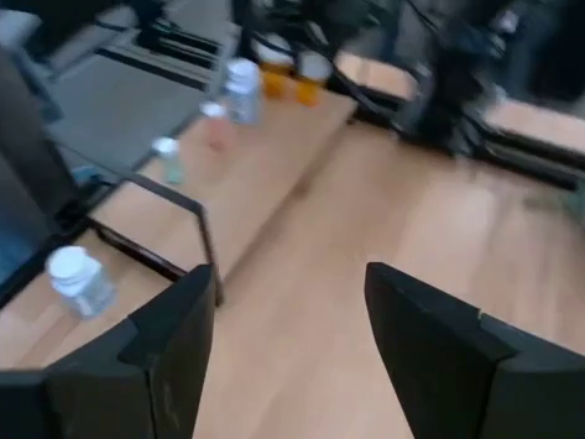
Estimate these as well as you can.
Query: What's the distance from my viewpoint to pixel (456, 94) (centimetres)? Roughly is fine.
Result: Roughly 60 centimetres.
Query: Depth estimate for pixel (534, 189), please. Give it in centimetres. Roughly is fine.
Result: 62 centimetres from the camera.
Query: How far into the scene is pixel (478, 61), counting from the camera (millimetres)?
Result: Close to 560 millimetres.
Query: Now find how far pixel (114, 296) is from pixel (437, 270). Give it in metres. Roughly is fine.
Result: Estimated: 0.40 metres.
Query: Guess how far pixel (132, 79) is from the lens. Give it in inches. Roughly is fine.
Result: Close to 90 inches.
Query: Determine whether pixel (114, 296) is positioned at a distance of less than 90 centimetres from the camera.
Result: Yes.
